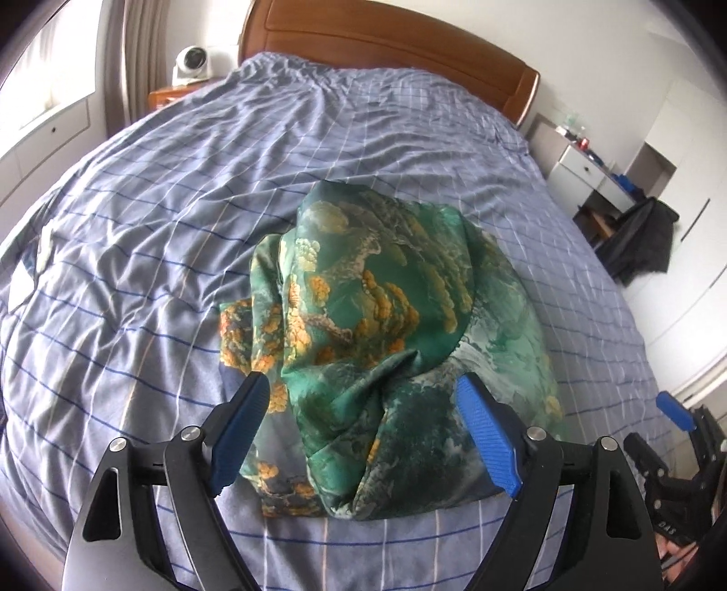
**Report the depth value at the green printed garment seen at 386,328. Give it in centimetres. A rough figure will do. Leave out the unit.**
15

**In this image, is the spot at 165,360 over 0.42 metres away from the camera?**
No

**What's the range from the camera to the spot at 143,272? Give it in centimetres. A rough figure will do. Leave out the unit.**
25

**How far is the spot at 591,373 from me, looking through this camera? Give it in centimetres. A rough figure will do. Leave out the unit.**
34

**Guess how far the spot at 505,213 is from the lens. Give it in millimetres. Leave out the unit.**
582

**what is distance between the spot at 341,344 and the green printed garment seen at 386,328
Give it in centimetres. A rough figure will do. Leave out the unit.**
3

